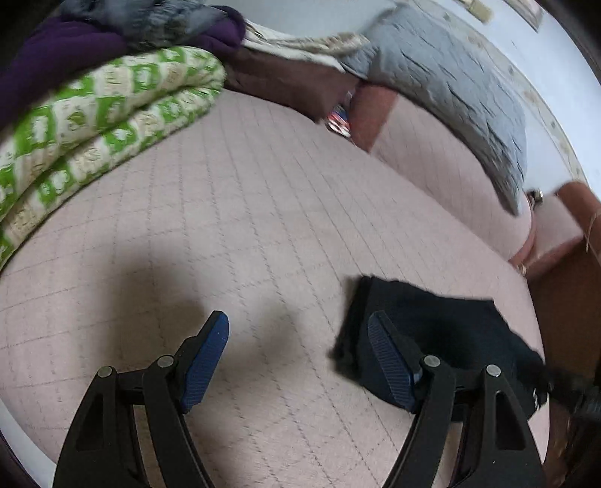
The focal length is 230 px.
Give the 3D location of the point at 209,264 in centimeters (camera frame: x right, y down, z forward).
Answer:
(-7.4, 0.9, 18.2)

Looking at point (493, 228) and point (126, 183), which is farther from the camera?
point (493, 228)

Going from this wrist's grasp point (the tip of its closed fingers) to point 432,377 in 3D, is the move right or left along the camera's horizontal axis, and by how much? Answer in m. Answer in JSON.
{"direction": "right", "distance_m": 0.045}

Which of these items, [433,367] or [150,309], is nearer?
[433,367]

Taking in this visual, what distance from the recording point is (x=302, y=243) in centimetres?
23.9

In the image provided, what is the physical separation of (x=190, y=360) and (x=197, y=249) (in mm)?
131

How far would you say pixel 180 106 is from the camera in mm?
250

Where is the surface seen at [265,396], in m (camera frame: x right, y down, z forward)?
(-0.023, 0.099, 0.136)

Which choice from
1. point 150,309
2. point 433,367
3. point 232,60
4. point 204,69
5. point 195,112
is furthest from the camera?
point 232,60

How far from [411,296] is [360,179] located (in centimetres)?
23.8

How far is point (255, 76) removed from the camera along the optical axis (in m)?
0.387

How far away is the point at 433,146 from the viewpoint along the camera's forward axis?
46.6cm

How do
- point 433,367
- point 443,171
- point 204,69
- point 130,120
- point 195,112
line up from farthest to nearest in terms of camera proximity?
point 443,171
point 195,112
point 204,69
point 130,120
point 433,367

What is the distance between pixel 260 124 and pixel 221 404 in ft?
1.362

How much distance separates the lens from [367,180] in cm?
39.4

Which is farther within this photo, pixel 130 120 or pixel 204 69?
pixel 204 69

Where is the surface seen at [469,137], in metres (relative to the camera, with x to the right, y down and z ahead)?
(0.445, -0.300, 0.423)

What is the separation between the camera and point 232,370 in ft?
0.456

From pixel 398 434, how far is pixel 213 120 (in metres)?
0.494

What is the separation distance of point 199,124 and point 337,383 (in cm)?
39.9

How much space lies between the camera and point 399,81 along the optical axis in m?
0.407

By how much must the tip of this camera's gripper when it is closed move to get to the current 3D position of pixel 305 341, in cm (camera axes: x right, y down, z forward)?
(0.6, 3.6, 4.5)

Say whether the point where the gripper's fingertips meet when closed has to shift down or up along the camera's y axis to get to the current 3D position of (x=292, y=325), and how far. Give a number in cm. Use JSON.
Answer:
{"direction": "down", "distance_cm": 2.4}

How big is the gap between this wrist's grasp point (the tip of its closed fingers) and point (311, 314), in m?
0.067

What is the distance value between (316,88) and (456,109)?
349mm

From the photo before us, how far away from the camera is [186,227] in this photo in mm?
193

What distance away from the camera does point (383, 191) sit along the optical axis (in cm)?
39.4
